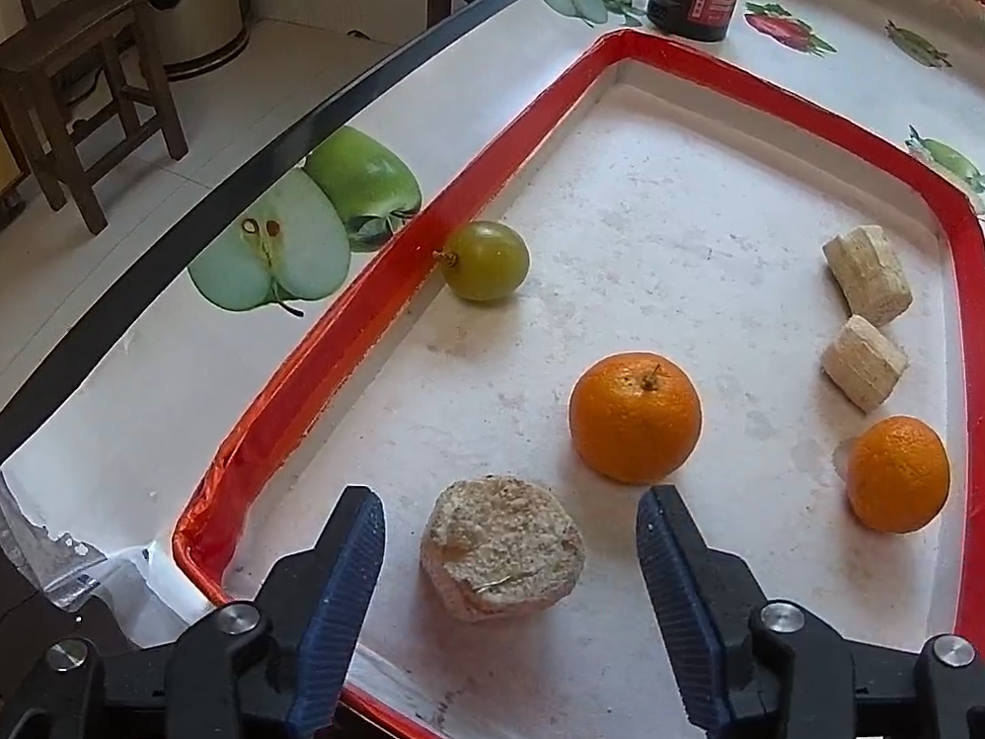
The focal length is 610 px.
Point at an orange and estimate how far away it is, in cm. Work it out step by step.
Position in the image: (635, 414)
Edges: (568, 417), (701, 417)
Size in pixels = 701 - 568 = 133 px
True size ~ 3.5 cm
Distance = focal length * true size / size in pixels = 610 * 3.5 / 133 = 16.1 cm
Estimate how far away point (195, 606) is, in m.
0.130
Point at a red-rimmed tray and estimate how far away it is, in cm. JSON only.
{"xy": [650, 98], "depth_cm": 29.1}
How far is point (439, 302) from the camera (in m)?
0.199
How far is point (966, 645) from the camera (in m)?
0.061
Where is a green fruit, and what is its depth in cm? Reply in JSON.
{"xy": [366, 183], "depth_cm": 21.6}
